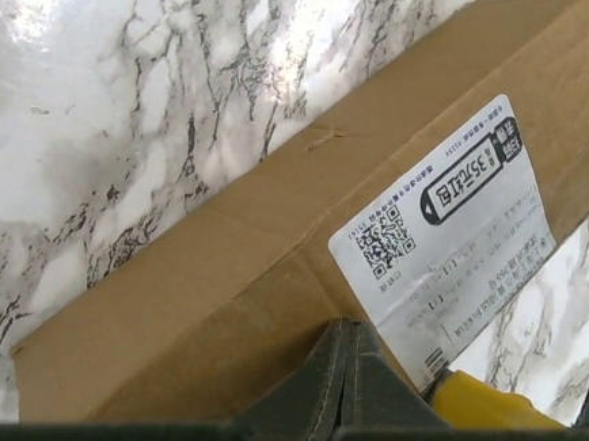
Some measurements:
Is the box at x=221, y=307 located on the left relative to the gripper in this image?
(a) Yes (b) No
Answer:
(a)
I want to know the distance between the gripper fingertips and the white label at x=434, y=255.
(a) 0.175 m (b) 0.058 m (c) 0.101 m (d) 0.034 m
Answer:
(d)
